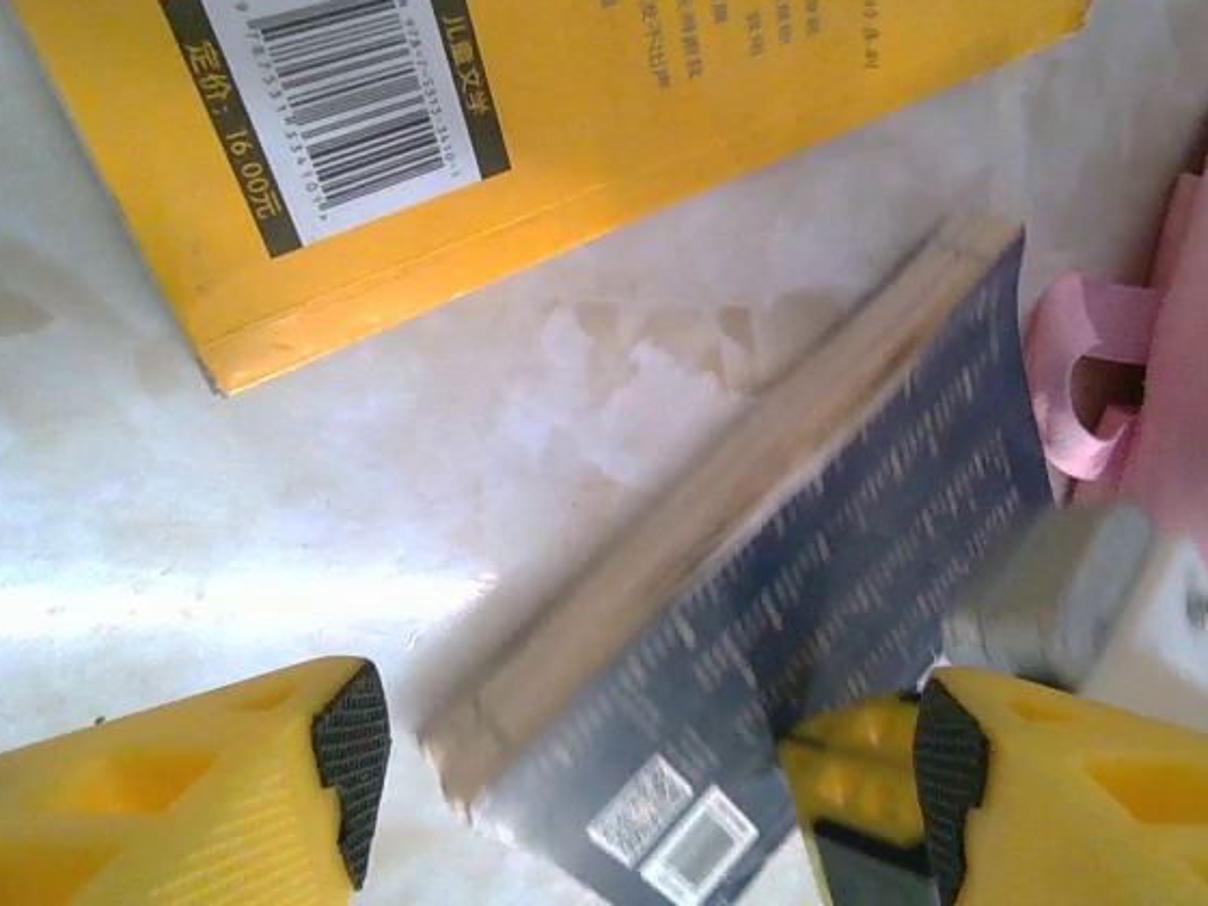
Tell me how wide the barcode is.
19mm
Depth estimate for the barcode, please.
1) 324mm 2) 193mm 3) 115mm 4) 543mm
3) 115mm
Can you tell how far the blurred book is from the camera?
1) 221mm 2) 106mm
1) 221mm
